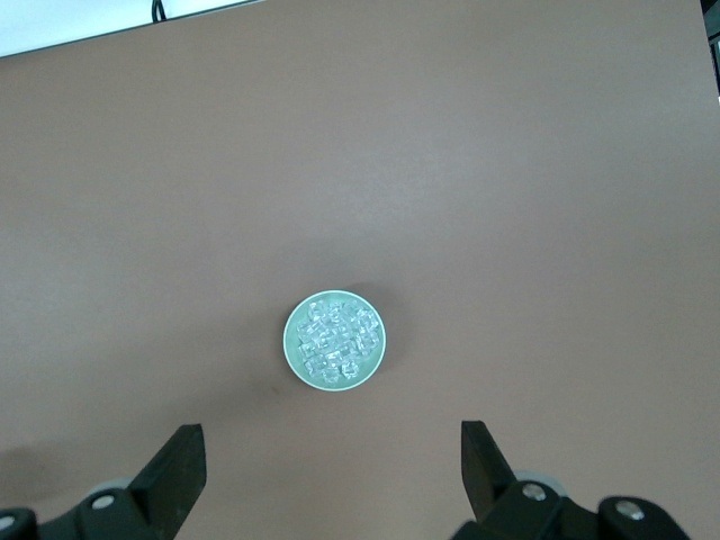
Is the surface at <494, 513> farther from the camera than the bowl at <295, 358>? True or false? false
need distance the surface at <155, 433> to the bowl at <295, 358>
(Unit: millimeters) 239 millimetres
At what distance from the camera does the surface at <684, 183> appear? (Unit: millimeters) 640 millimetres
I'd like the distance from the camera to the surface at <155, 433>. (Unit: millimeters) 620 millimetres
